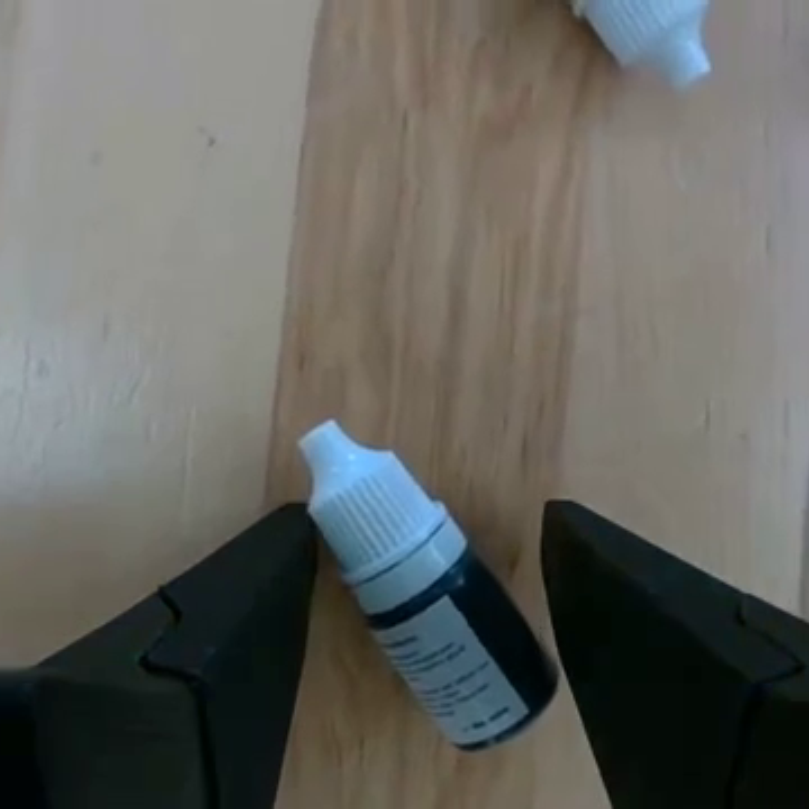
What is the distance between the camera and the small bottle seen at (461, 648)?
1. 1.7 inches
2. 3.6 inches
2
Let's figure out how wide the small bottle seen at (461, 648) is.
0.6 inches
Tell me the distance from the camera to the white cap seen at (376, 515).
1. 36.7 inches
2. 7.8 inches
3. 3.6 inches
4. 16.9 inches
3
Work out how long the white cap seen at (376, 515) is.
0.8 inches
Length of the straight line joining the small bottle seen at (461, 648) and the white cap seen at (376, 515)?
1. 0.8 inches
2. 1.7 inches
1
